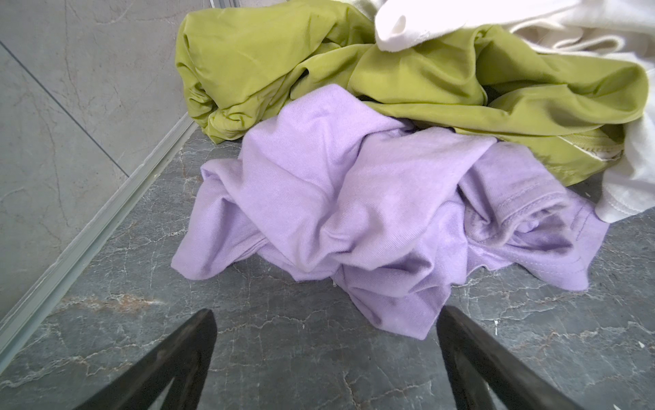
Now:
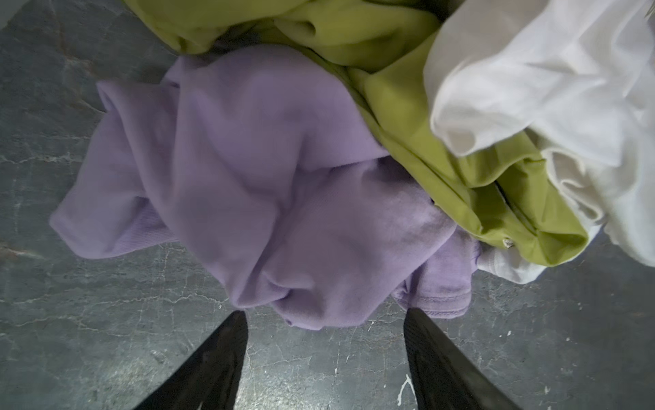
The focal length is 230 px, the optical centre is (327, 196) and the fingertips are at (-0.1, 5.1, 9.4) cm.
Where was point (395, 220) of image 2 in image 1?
[419, 144]
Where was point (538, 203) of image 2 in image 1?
[530, 57]
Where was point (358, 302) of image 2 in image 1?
[413, 206]
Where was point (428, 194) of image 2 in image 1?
[443, 125]
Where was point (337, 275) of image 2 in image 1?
[383, 191]
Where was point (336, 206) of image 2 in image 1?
[364, 157]
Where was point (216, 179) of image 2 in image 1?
[273, 173]
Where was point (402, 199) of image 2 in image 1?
[419, 134]
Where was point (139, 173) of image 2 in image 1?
[224, 186]
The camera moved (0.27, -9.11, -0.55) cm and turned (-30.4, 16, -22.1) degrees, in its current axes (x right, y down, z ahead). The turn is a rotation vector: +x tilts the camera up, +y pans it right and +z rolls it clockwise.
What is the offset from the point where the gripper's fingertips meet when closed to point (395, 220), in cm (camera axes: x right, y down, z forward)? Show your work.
In image 1: (419, 144)
Lens distortion: small
With the camera's turn undone = (419, 144) rotated by (30.4, -16, 22.1) degrees = (405, 36)
Shift in y = 36 - 220 = -184 px
Pixels from centre = 36 - 196 = -160 px
Depth = (focal length * move down - pixels from centre * move ahead) / shift = (230 * (-9.11) - (-160) * (-0.55)) / (-184) = (-2095.3 - 88) / (-184) = -2183.3 / (-184) = 11.9 cm
Right of the camera = (x - centre x) * depth / focal length = (395 - 327) * 11.9 / 230 = 3.5 cm
Down from the camera = (y - centre y) * depth / focal length = (220 - 196) * 11.9 / 230 = 1.2 cm
From the fingertips = (right, down, depth) - fingertips = (3.5, 1.2, 11.9) - (-0.1, 5.1, 9.4) = (3.6, -3.9, 2.5) cm
If I closed now, would that point be between the fingertips? no
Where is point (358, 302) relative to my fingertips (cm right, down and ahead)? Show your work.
In image 1: (413, 206)
Lens distortion: small
With the camera's turn undone = (413, 206) rotated by (30.4, -16, 22.1) degrees = (364, 102)
Shift in y = 102 - 302 = -200 px
Pixels from centre = 102 - 196 = -94 px
Depth = (focal length * move down - pixels from centre * move ahead) / shift = (230 * (-9.11) - (-94) * (-0.55)) / (-200) = (-2095.3 - 51.7) / (-200) = -2147 / (-200) = 10.7 cm
Right of the camera: about 1.5 cm
Down from the camera: about 4.6 cm
From the fingertips = (right, down, depth) - fingertips = (1.5, 4.6, 10.7) - (-0.1, 5.1, 9.4) = (1.6, -0.5, 1.3) cm
If I closed now, would that point be between the fingertips? maybe
